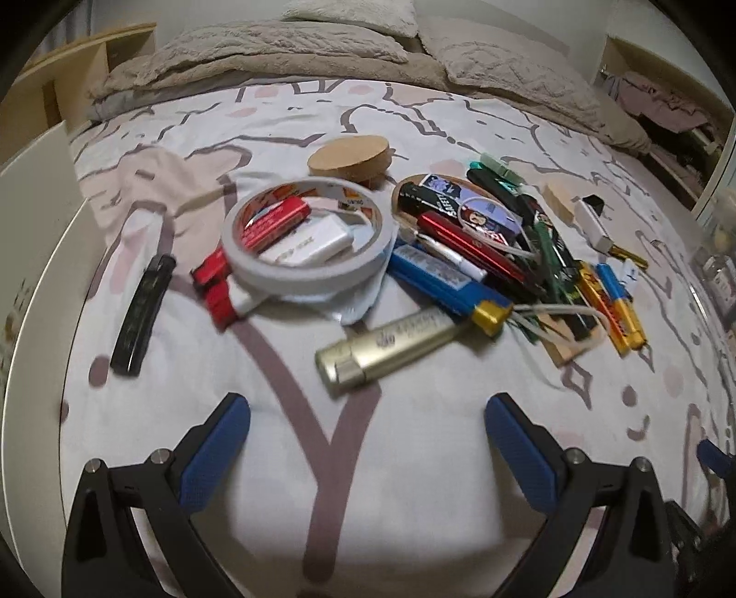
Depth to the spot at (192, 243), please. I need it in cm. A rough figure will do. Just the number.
16
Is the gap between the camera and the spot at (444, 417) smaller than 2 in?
nope
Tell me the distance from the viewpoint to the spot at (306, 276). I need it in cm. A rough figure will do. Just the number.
12
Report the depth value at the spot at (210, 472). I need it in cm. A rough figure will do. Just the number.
7
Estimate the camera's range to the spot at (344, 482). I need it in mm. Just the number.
91
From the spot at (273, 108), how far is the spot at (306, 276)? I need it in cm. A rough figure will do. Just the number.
36
